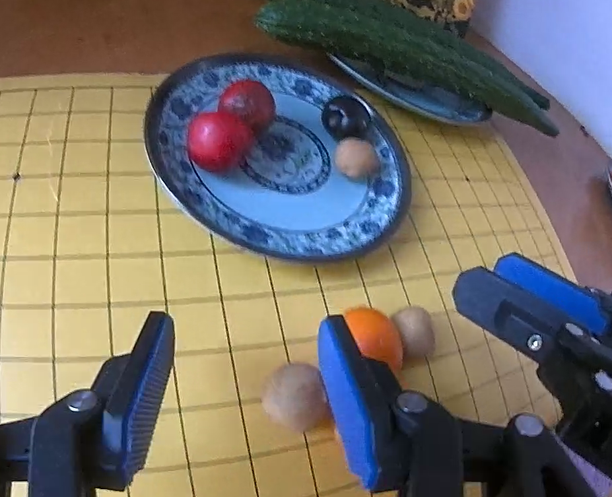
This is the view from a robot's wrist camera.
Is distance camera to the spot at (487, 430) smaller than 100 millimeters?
Yes
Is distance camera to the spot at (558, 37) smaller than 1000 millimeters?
Yes
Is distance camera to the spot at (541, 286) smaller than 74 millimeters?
No
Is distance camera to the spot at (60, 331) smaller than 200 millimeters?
Yes
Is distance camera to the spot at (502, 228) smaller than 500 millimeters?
Yes
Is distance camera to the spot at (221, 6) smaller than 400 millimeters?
Yes
